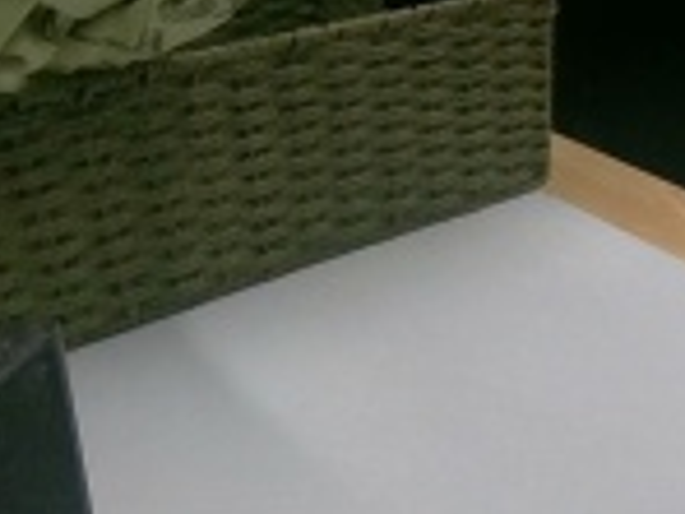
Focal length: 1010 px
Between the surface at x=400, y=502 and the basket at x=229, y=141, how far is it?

about 19.5 centimetres

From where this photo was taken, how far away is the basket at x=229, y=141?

about 48.2 centimetres

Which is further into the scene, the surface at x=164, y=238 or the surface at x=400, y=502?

the surface at x=164, y=238

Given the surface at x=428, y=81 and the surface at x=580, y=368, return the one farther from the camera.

the surface at x=428, y=81

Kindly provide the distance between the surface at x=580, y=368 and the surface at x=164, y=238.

about 19.9 centimetres

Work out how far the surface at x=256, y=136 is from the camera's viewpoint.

about 48.9 centimetres

